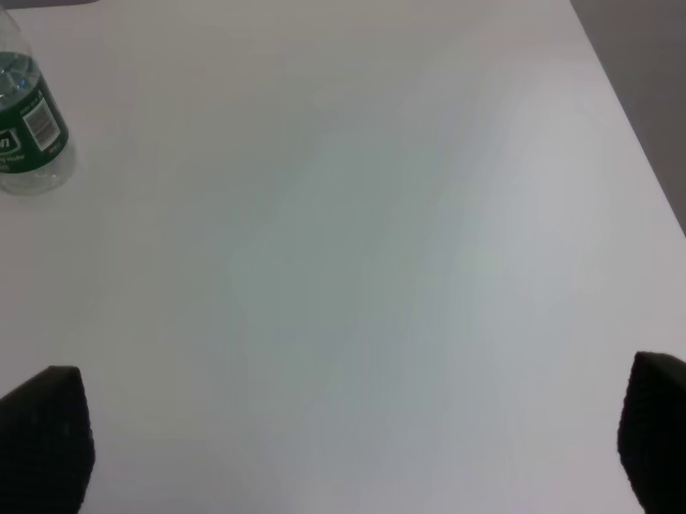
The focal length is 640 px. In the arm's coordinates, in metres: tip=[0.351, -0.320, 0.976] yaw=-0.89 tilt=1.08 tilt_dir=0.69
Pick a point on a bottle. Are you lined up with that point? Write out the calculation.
Bottle: at (27, 129)
Where the gripper would land if lowered straight down: below the image
Offset right in the image ≈ -0.190 m
Offset up in the image ≈ 0.253 m
Image right, in the arm's axes = (cos(yaw), sin(yaw)) = (cos(-0.89), sin(-0.89)) = (0.629, -0.777)
Image up, in the arm's axes = (-sin(yaw), cos(yaw)) = (0.777, 0.629)
Move = offset right × image right + offset up × image up = -0.190 × (0.629, -0.777) + 0.253 × (0.777, 0.629) = (0.077, 0.307) m
Goal = tip + move = (0.351, -0.320) + (0.077, 0.307) = (0.428, -0.013) m
Length of the move = √(0.077² + 0.307²) = 0.317 m
Lined up (within 0.02 m)? 0.317 ≥ 0.02, so no
